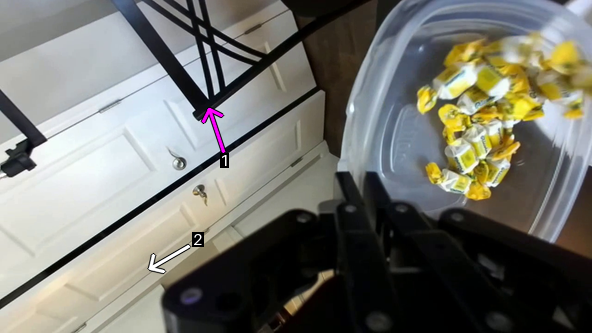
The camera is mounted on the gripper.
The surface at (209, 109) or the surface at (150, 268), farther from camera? The surface at (150, 268)
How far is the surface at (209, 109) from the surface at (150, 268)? Roughly 1.50 m
